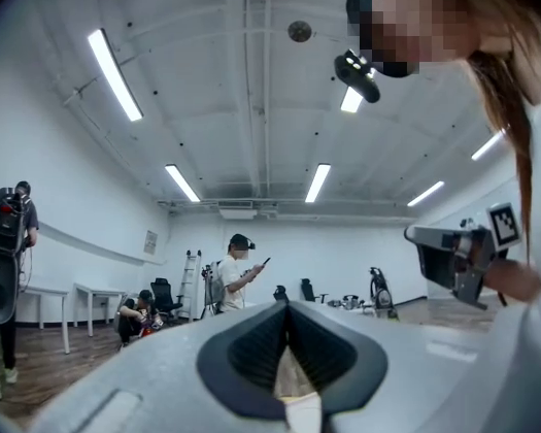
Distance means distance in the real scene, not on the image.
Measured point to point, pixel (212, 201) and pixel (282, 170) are 1.81 meters apart.
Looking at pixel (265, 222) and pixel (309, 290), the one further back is pixel (265, 222).
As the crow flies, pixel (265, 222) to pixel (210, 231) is 1.49 meters.
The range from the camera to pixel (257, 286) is 3.50 meters.
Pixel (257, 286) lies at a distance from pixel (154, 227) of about 2.97 meters.
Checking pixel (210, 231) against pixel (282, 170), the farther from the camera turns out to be pixel (210, 231).
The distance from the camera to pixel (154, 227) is 3.45 meters.
